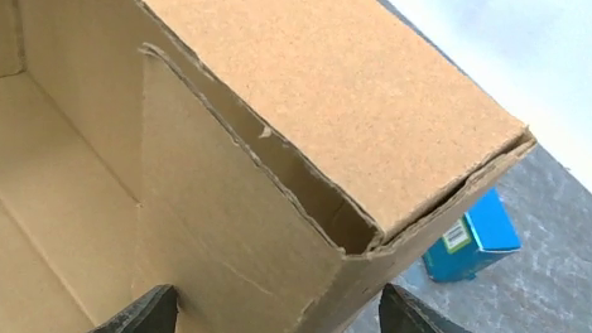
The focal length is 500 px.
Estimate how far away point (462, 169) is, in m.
0.094
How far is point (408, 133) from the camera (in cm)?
9.6
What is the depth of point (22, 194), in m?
0.271
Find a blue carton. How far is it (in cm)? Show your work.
Position in the image: (482, 236)
Endpoints: (427, 268), (509, 216)
Span in the image = √((509 − 427)² + (268 − 216)²) = 97 px
Real span ≈ 6.4 cm
Depth = focal length × real span ÷ span in the image = 500 × 6.4 ÷ 97 = 33.0 cm
